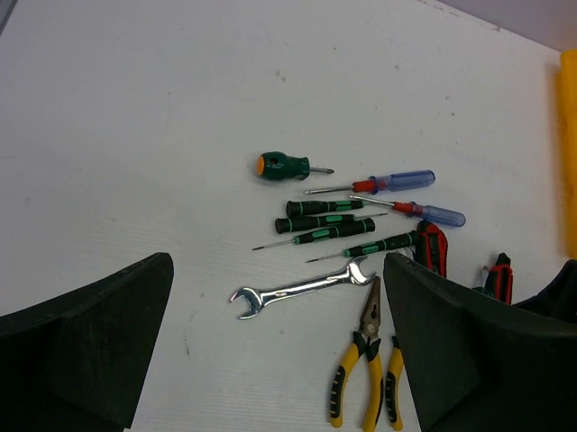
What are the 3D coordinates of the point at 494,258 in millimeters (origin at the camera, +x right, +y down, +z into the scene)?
(274, 51, 469)

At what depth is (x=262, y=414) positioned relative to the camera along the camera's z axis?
13.50 inches

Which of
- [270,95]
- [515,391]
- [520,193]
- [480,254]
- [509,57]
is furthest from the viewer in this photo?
[509,57]

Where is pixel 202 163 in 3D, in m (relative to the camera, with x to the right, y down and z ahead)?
(-0.098, -0.064, 0.391)

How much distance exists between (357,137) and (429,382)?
0.391 metres

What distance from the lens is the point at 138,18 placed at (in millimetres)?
415

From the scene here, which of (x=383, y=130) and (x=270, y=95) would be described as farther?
(x=383, y=130)

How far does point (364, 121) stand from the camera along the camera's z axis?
46.7cm

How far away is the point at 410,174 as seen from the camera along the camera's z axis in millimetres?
447

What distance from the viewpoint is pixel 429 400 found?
0.337ft

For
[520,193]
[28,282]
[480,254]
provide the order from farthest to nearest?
[520,193] > [480,254] > [28,282]

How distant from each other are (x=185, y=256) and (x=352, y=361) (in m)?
0.207

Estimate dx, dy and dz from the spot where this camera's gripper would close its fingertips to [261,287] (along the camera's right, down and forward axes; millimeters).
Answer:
(-25, 54, 224)

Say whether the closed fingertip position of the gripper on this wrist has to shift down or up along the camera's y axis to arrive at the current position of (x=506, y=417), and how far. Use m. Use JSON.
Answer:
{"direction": "down", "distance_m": 0.023}

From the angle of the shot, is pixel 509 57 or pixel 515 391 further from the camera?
pixel 509 57

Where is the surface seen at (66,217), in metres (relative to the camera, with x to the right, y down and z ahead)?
(-0.218, -0.004, 0.339)

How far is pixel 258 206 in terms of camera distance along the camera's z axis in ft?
1.299

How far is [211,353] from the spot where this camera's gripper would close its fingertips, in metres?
0.237

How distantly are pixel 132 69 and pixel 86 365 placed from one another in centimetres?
39.3

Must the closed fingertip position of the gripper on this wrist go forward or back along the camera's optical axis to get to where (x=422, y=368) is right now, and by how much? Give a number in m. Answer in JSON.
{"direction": "back", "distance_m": 0.042}

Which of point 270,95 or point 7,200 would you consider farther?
point 270,95

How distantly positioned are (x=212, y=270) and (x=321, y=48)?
1.095ft

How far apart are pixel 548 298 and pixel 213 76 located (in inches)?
16.05

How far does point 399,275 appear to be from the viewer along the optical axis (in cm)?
12.9

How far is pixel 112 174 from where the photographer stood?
36.2cm

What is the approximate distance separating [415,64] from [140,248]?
458 mm

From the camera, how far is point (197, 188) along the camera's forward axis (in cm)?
38.2
